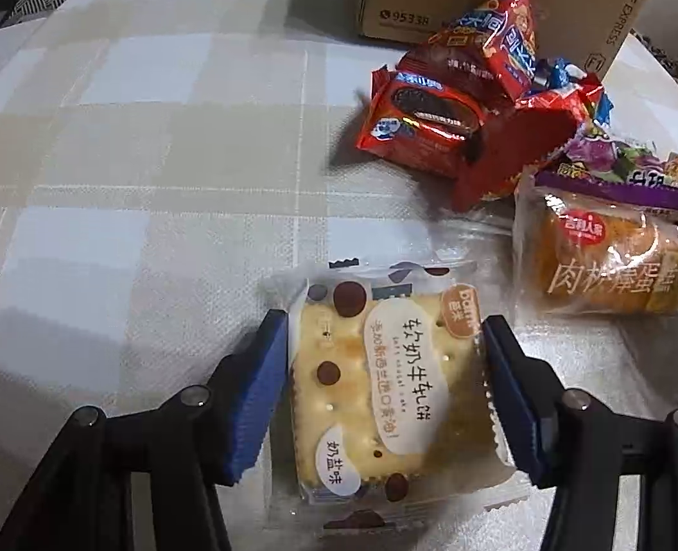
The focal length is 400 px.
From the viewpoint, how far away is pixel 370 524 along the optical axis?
0.313 feet

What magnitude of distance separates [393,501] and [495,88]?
0.655 ft

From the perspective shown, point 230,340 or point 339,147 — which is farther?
point 339,147

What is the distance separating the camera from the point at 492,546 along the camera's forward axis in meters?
0.118

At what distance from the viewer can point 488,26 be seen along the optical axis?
0.604ft

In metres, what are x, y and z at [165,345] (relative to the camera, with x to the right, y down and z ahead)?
(-0.070, 0.030, 0.146)

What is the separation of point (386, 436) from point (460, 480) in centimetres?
2.4

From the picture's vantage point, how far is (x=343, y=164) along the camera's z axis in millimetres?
199

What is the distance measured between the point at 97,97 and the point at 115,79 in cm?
2.2

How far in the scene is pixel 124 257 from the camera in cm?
16.1

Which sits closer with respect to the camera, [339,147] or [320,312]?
[320,312]

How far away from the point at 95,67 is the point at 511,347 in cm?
31.6

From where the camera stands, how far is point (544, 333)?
0.532 feet

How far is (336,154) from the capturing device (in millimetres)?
202

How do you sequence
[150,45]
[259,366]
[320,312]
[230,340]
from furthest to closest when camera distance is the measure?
1. [150,45]
2. [230,340]
3. [320,312]
4. [259,366]

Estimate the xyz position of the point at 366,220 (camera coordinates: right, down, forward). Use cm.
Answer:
(1.3, -2.6, 18.3)

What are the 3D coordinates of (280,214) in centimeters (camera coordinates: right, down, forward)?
(-2.7, -2.8, 18.1)

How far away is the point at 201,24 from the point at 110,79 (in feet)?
0.300

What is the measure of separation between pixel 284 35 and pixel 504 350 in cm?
27.1

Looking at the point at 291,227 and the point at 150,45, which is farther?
the point at 150,45

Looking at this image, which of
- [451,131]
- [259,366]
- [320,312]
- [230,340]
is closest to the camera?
[259,366]

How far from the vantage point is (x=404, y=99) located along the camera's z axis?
18.2 centimetres

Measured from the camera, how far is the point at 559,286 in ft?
0.452
